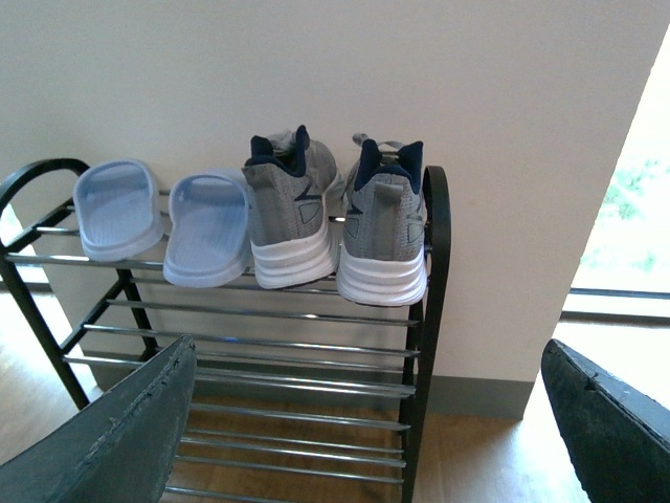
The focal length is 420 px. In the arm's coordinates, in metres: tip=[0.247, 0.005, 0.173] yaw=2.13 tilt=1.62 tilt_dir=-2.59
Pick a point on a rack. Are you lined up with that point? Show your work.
Rack: at (434, 272)
Going straight down, the gripper lands: below the image
Offset right in the image: about 0.079 m
Offset up in the image: about 0.248 m
Image right, in the arm's axes = (cos(yaw), sin(yaw)) = (cos(2.13), sin(2.13)) = (-0.531, 0.848)
Image up, in the arm's axes = (-sin(yaw), cos(yaw)) = (-0.848, -0.531)
Move = offset right * image right + offset up * image up = 0.079 * (-0.531, 0.848) + 0.248 * (-0.848, -0.531) = (-0.252, -0.065) m
Goal = tip + move = (0.247, 0.005) + (-0.252, -0.065) = (-0.005, -0.060) m
Length of the move = sqrt((-0.252)^2 + (-0.065)^2) = 0.260 m
Lined up (within 0.02 m)? 0.260 >= 0.02, so no
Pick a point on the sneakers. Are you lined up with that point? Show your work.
Sneakers: at (294, 215)
Going straight down, the gripper lands: below the image
Offset right in the image: about -0.047 m
Offset up in the image: about 0.281 m
Image right, in the arm's axes = (cos(yaw), sin(yaw)) = (cos(2.13), sin(2.13)) = (-0.531, 0.848)
Image up, in the arm's axes = (-sin(yaw), cos(yaw)) = (-0.848, -0.531)
Move = offset right * image right + offset up * image up = -0.047 * (-0.531, 0.848) + 0.281 * (-0.848, -0.531) = (-0.213, -0.189) m
Goal = tip + move = (0.247, 0.005) + (-0.213, -0.189) = (0.034, -0.184) m
Length of the move = sqrt((-0.213)^2 + (-0.189)^2) = 0.285 m
Lined up (within 0.02 m)? 0.285 >= 0.02, so no
